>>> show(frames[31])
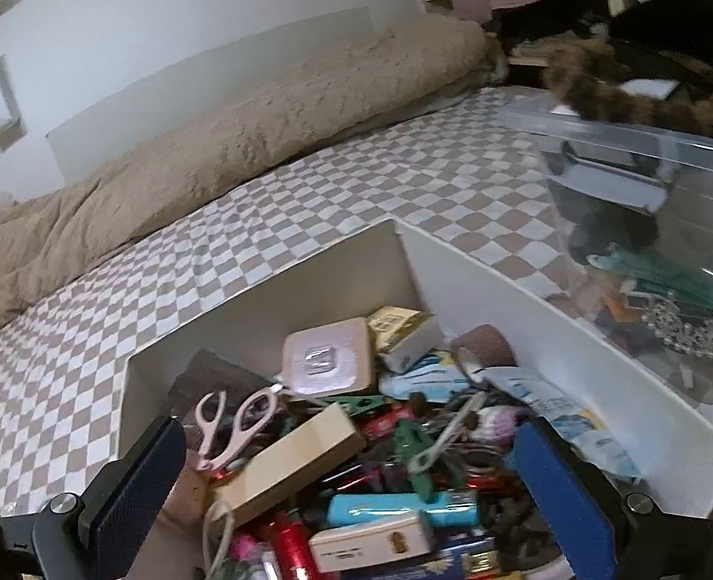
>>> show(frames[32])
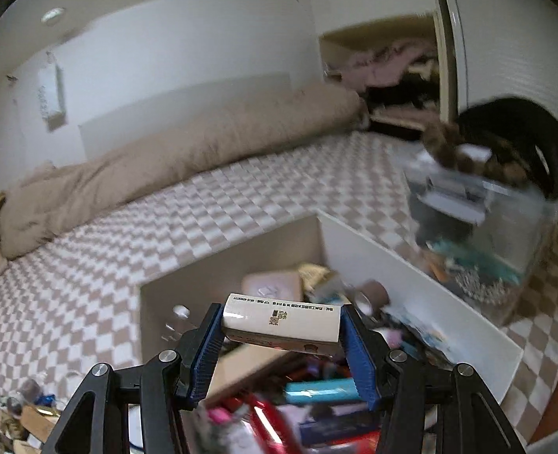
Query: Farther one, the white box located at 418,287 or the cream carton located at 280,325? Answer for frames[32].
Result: the white box
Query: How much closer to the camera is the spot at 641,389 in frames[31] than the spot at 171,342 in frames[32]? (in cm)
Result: 9.5cm
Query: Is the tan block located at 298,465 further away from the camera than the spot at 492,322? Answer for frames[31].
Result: no
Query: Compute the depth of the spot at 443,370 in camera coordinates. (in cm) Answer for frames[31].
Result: 28.2cm
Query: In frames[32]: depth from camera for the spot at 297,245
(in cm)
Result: 33.8cm
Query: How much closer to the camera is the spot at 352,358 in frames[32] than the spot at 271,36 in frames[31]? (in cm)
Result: 96.6cm
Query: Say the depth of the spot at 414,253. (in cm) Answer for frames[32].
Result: 34.8cm
